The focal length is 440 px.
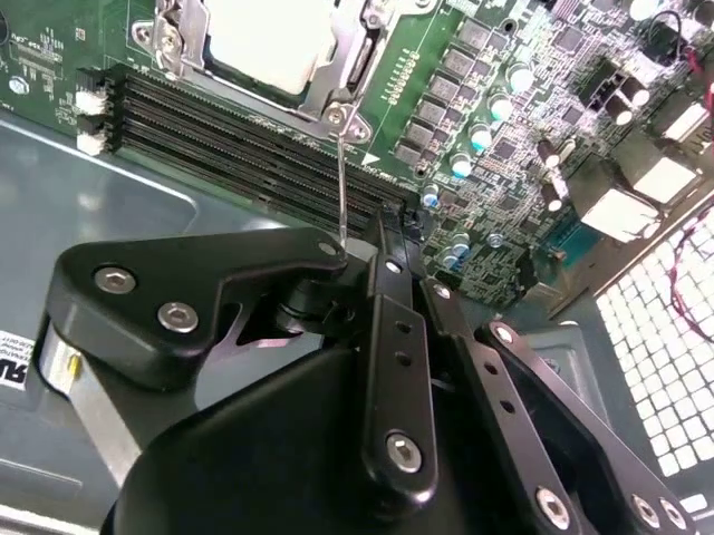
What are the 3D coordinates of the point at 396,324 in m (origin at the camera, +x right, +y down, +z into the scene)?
(0.008, 0.012, 0.091)

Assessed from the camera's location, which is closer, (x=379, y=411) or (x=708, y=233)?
(x=379, y=411)

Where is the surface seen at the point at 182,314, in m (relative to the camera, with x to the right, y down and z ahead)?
(-0.028, 0.008, 0.072)

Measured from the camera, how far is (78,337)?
6.8 centimetres

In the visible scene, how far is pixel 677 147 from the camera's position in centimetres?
15.8

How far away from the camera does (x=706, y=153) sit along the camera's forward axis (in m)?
0.16

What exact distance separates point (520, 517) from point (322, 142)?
164mm

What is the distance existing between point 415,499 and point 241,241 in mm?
63

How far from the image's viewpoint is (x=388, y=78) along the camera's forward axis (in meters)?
0.17

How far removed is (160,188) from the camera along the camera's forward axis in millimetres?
212

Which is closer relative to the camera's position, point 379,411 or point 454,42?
point 379,411

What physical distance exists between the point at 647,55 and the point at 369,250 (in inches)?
4.62

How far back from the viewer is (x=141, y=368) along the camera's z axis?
6.7 centimetres

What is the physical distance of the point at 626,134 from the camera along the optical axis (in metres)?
0.17

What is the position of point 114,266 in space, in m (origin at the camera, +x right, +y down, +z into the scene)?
(-0.040, 0.000, 0.074)

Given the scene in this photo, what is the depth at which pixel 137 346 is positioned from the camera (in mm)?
65

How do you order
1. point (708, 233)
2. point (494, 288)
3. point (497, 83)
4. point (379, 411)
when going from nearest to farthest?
point (379, 411), point (708, 233), point (497, 83), point (494, 288)

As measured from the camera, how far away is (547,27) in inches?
6.09

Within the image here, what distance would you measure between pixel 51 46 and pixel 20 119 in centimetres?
4.5

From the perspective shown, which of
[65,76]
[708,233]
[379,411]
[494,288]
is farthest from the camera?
[494,288]

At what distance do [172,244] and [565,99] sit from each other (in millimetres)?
156

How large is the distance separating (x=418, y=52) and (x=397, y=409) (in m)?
0.14

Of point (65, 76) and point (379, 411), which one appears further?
point (65, 76)
